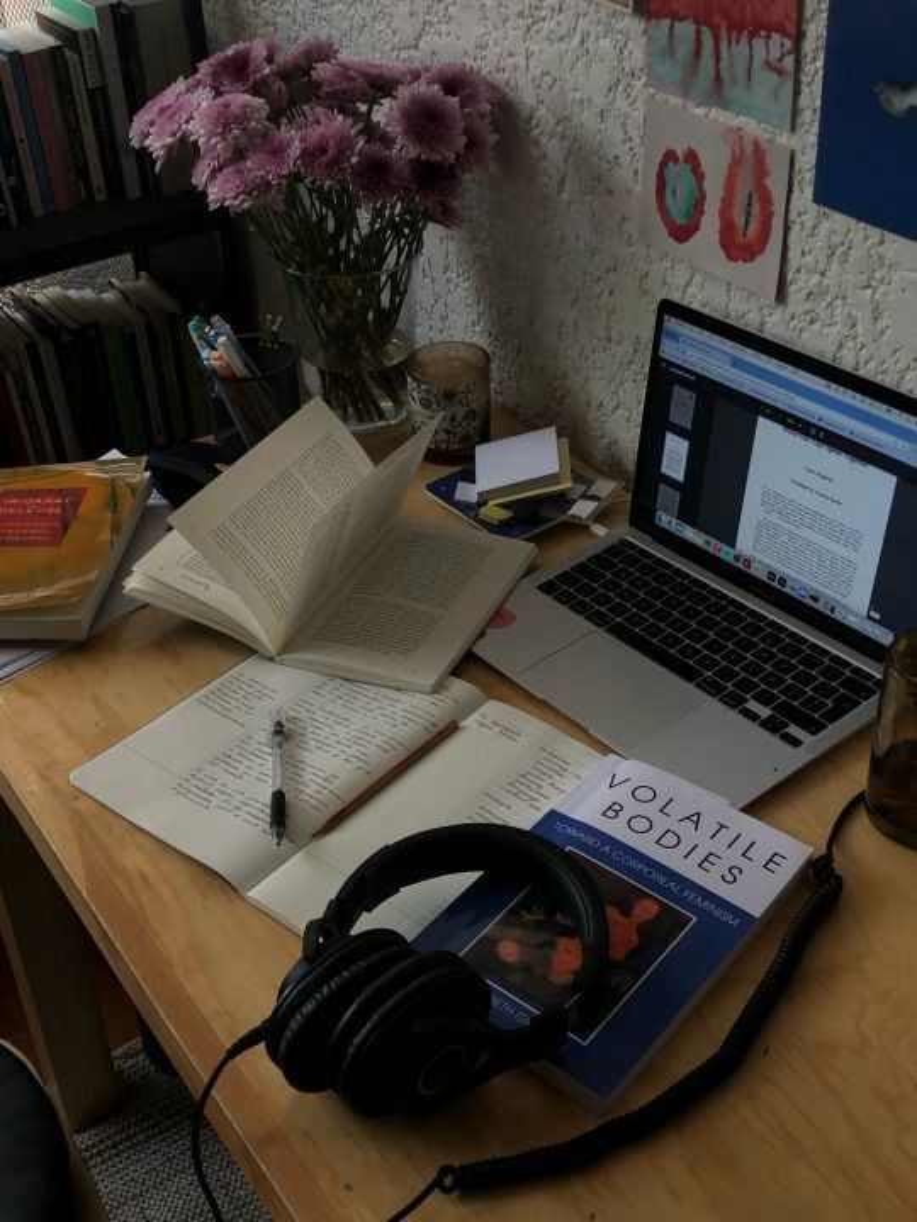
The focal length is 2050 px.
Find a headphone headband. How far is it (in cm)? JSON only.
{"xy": [462, 861], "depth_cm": 117.6}
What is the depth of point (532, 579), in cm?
145.7
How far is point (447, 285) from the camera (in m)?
1.728
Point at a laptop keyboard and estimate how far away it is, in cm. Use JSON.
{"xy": [712, 640], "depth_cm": 137.9}
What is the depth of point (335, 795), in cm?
126.7
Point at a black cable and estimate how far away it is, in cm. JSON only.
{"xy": [678, 1088], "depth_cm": 107.9}
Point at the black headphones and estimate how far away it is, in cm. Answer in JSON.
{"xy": [413, 993], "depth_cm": 104.0}
